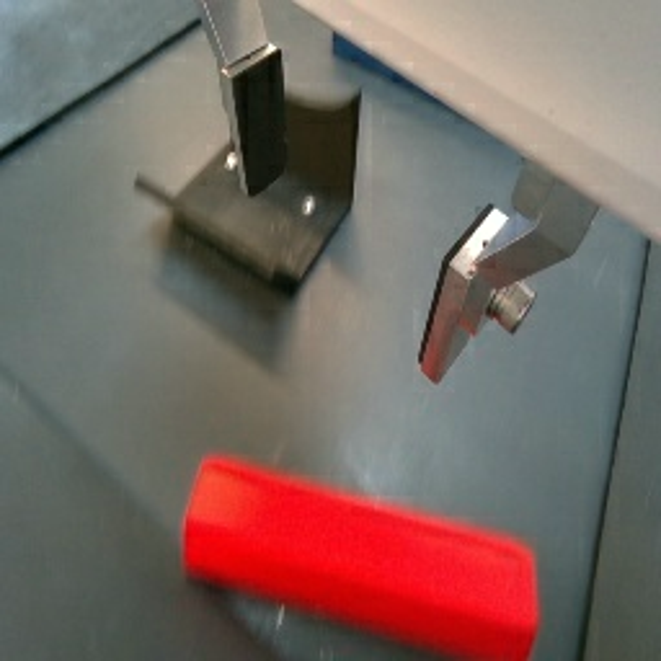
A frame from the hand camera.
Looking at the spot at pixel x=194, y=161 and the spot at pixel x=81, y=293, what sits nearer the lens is the spot at pixel x=81, y=293.
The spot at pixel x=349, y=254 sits 12 inches from the camera.
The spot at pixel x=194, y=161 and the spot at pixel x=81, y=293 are 5 inches apart.
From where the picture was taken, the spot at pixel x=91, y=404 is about 9 inches away.
